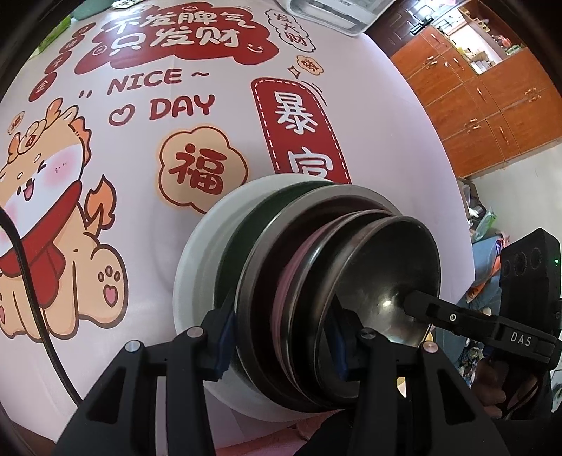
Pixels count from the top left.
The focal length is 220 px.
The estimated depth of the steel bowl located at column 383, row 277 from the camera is 13cm.
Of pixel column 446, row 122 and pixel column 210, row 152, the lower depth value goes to pixel column 210, row 152.
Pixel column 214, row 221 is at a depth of 15cm.
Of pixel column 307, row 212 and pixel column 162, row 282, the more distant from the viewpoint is pixel column 162, row 282.
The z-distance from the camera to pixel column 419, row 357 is 6cm.
